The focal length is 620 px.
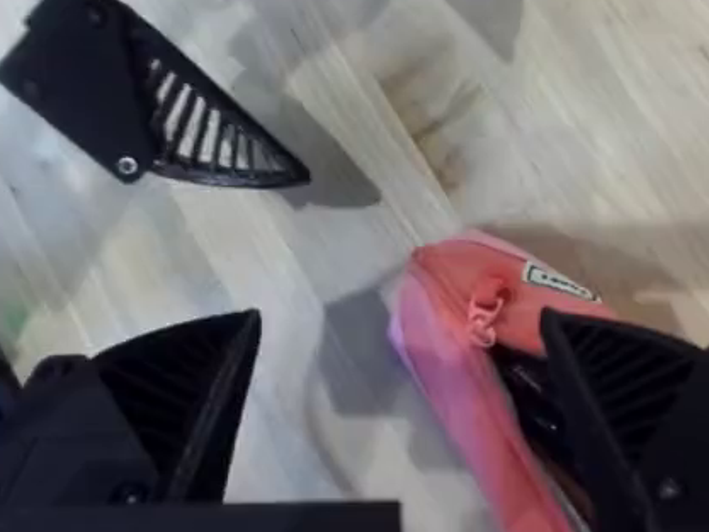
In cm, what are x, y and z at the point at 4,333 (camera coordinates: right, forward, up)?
(-22.0, 40.4, -4.3)

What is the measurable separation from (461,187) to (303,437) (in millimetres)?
167

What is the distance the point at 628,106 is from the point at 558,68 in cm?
4.0

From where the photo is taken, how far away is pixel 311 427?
0.355 metres

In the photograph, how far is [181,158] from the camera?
0.726 feet

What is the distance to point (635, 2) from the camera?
308mm

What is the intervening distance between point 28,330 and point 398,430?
0.240 meters

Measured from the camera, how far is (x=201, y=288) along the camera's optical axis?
37.0 cm

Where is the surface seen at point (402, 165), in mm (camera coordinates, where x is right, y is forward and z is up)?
(26, 339, 55)

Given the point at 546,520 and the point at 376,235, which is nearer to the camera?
the point at 546,520

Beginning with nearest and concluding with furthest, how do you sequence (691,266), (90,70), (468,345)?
1. (90,70)
2. (468,345)
3. (691,266)

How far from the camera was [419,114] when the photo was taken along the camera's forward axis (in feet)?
1.104

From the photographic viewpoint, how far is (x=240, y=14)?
0.361 m

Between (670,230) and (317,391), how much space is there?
20.7cm

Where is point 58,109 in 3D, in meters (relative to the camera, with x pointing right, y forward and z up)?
(-0.093, 0.202, 0.049)

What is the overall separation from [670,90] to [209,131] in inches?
8.92

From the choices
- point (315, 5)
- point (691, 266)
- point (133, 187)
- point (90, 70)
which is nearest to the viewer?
point (90, 70)

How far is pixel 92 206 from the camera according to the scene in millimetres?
387

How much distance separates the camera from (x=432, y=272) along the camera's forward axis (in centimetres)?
27.6

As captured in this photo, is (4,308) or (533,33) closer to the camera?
(533,33)

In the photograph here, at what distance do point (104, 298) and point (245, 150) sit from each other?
0.198 m

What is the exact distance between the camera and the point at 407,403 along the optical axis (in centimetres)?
34.1

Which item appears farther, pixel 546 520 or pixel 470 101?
pixel 470 101
